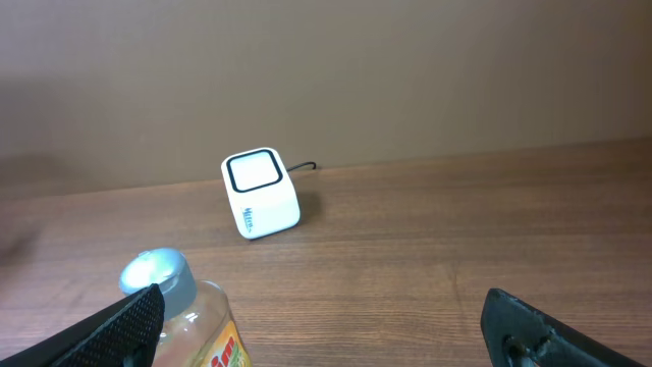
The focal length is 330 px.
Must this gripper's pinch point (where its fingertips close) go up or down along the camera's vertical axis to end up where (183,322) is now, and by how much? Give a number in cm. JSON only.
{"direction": "down", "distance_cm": 3.6}

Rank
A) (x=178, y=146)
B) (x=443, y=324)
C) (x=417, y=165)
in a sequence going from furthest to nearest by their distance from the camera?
1. (x=178, y=146)
2. (x=417, y=165)
3. (x=443, y=324)

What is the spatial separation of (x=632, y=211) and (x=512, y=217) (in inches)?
5.14

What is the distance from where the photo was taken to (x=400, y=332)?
292 mm

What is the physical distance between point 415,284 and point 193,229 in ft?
1.12

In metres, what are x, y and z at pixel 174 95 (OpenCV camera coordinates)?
(-0.270, -0.159, 0.601)

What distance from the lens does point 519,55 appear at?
0.51m

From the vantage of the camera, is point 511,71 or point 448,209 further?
point 511,71

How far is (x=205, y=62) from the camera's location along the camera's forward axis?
1.863ft

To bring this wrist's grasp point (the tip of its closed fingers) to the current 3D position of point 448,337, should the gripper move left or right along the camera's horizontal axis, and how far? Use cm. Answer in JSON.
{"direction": "right", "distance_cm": 10.7}

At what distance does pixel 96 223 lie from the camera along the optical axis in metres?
0.58

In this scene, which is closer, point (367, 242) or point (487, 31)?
point (367, 242)

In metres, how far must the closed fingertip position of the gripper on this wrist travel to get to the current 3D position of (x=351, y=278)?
0.28

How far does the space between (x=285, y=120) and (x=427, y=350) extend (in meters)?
0.44

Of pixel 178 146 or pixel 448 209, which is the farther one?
pixel 178 146

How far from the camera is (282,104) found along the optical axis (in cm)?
58.6

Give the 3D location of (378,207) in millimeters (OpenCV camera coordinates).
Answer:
(81, 36, 483)

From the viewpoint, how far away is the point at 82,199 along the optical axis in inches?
27.16

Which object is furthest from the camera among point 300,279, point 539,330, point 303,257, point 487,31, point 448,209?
point 487,31

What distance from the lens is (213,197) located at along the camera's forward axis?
1.969 ft

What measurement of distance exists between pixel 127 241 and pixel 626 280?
61.9cm

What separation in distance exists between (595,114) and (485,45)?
22.2 cm

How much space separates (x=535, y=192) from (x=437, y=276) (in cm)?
22.2

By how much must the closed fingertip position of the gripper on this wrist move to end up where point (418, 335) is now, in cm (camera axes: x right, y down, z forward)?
(8.3, 9.8, 19.1)

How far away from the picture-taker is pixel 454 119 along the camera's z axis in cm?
56.5

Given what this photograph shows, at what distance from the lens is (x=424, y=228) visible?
419 mm

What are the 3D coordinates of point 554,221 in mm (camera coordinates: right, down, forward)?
(277, 47, 392)
